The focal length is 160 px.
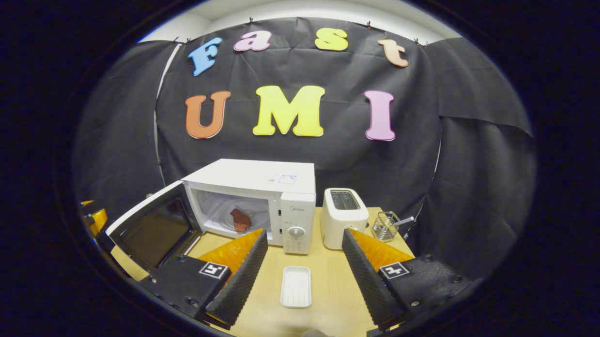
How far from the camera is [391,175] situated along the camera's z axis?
0.78 meters

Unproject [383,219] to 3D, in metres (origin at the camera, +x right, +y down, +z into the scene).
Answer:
(0.342, 0.235, 0.540)

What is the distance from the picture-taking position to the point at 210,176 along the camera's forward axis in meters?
0.44

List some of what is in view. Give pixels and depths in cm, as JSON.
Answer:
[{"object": "wooden bench", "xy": [323, 284], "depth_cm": 31.0}, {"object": "white box-shaped microwave oven", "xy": [259, 197], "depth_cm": 38.4}]

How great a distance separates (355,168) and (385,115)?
1.213 ft

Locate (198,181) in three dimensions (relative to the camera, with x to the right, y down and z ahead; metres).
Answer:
(-0.307, 0.041, 0.395)

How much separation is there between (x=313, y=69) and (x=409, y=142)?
71.4 centimetres

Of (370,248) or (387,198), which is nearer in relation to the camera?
(370,248)

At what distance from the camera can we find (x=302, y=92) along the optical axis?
0.72m

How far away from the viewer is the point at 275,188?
38.0cm

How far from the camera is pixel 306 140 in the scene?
777mm

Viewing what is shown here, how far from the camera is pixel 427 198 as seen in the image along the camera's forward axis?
0.77 m

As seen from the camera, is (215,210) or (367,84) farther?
(367,84)

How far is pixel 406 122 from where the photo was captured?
2.266 feet

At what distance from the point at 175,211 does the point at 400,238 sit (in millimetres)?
822

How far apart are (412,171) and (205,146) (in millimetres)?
1244

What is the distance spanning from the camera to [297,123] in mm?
765

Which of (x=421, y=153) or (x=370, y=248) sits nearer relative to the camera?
(x=370, y=248)
